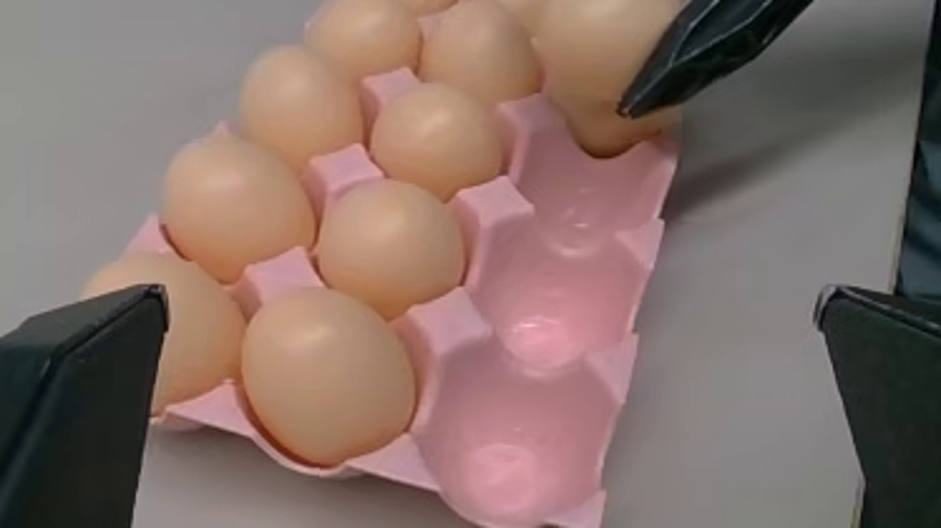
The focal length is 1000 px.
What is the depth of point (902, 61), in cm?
37.3
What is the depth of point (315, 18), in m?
0.331
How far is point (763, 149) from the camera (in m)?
0.334
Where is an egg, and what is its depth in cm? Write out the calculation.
Pixel: (330, 380)
Endpoints: (284, 292), (364, 451)
Size in the image = √((364 − 284)² + (451 − 292)²) = 178 px
Actual size ≈ 4.0 cm
Depth = focal length × actual size / size in the image = 1000 × 4.0 / 178 = 22.5 cm
